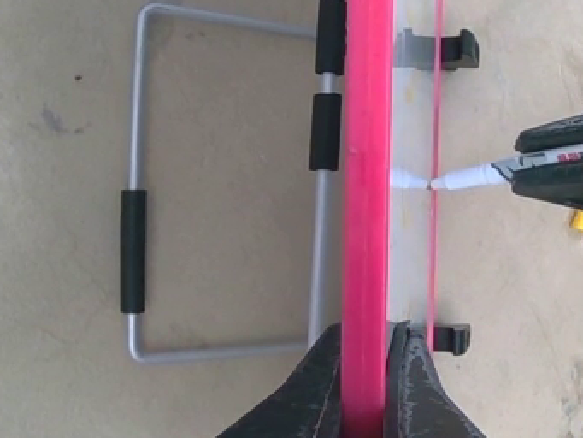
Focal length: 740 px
Question: Roughly how far is point (441, 94) from point (315, 257) in the actual scene?
Answer: ~0.115 m.

Question: Estimate the real-world distance between point (141, 221) and point (11, 108).
Answer: ~0.066 m.

Question: From where this photo was taken, how far away is point (141, 221)?
Answer: ~0.326 m.

Question: Point (435, 60) is how far from the camera?
Answer: ~0.384 m.

Question: How far is point (375, 211) from where the picture was taken?
Answer: ~0.100 m.

Question: What depth would a depth sensor at the camera report for point (11, 108)?
Answer: ~0.308 m.

